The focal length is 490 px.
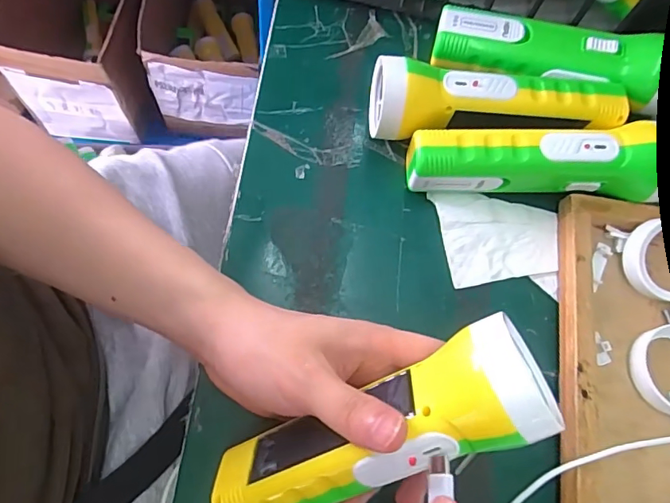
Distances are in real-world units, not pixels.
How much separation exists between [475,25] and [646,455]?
29.7 cm

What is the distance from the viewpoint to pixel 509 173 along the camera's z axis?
313mm

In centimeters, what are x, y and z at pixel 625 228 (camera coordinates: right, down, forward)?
(19.3, -1.6, 32.8)

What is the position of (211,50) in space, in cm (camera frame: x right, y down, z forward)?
(-26.3, -42.7, 105.1)

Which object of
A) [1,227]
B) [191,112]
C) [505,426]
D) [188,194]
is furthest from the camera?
[191,112]

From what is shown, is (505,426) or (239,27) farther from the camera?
(239,27)

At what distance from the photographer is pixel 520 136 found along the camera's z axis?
12.30 inches

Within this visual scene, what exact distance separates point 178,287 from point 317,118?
6.59 inches

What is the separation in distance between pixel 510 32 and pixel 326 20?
5.37 inches

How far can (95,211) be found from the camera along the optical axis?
0.884ft

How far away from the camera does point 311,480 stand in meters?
0.23

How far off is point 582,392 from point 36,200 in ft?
1.05

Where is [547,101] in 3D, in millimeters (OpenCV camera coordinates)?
(138, -98, 322)

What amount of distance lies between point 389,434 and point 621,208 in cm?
23.5

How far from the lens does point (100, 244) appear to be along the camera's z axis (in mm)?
267

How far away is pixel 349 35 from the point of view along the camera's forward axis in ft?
1.25

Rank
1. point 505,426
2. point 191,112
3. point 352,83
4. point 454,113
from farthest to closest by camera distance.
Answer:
1. point 191,112
2. point 352,83
3. point 454,113
4. point 505,426

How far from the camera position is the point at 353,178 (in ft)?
1.13

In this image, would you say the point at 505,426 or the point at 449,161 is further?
the point at 449,161

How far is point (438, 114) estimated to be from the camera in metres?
0.32

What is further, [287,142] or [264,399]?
[287,142]

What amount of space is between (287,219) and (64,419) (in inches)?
7.50

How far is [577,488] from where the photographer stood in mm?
265
